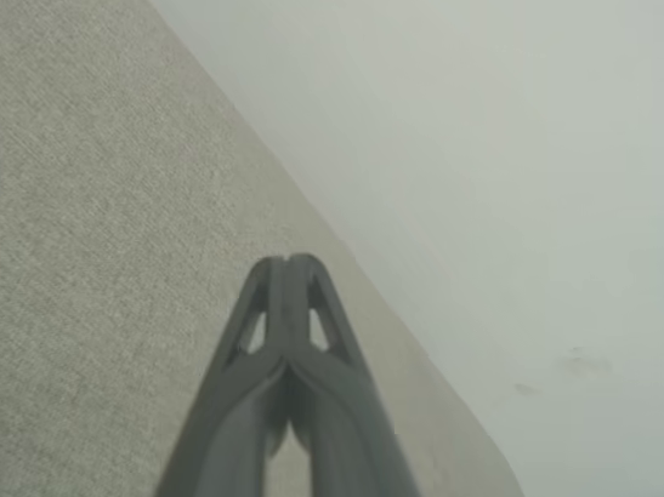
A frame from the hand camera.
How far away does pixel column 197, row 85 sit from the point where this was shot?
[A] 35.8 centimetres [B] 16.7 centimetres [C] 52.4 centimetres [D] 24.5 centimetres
A
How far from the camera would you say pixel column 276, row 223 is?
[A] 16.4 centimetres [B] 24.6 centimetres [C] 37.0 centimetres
C
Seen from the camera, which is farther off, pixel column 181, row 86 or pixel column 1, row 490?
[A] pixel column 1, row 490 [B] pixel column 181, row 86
B
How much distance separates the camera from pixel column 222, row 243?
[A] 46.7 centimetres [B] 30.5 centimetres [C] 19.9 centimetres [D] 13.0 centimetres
B
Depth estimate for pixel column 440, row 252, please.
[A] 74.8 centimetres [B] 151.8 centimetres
A
